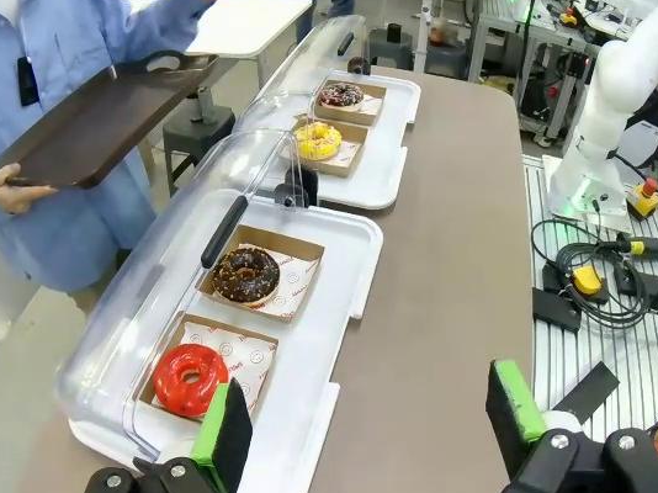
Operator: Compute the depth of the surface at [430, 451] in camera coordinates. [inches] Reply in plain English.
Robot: About 19 inches.
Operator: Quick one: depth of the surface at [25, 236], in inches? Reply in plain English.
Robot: It's 27 inches away.
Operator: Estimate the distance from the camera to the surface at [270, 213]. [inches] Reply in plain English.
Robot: Looks like 28 inches.
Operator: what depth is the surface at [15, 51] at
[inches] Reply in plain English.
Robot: About 20 inches from the camera.
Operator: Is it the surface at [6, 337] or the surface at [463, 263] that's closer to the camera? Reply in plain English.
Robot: The closer one is the surface at [463, 263].
